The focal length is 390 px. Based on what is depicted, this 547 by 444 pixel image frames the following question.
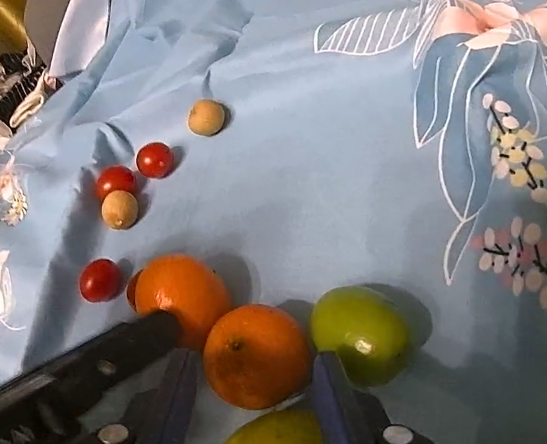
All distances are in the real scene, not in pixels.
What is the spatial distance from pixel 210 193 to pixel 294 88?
0.090 meters

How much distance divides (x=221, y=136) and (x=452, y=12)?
177 millimetres

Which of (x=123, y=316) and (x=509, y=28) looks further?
(x=123, y=316)

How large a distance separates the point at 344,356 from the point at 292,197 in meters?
0.106

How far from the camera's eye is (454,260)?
15.2 cm

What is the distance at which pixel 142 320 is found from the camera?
0.139 m

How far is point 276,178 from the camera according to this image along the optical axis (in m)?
0.225

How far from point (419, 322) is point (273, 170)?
0.409 feet

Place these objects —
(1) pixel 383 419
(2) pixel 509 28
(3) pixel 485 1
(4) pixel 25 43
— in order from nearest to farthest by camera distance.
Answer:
1. (1) pixel 383 419
2. (2) pixel 509 28
3. (3) pixel 485 1
4. (4) pixel 25 43

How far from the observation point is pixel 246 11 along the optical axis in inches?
14.64

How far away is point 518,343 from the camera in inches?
4.37

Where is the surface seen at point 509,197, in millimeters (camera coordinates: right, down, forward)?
(89, -11, 127)

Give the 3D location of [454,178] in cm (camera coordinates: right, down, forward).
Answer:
(8.6, -2.2, 17.2)

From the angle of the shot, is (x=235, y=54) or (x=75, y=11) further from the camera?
(x=75, y=11)

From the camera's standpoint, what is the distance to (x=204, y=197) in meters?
0.245

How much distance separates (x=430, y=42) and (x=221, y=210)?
16.2 cm

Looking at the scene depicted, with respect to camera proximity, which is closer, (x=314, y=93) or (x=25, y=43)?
(x=314, y=93)

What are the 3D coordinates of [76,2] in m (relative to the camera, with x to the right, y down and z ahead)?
(-0.297, -0.352, 0.480)

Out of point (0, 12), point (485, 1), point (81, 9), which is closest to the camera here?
point (485, 1)

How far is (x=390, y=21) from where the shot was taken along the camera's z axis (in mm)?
218

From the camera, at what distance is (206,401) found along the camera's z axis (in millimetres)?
162

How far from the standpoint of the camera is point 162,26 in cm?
42.2

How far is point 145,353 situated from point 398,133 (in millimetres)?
168
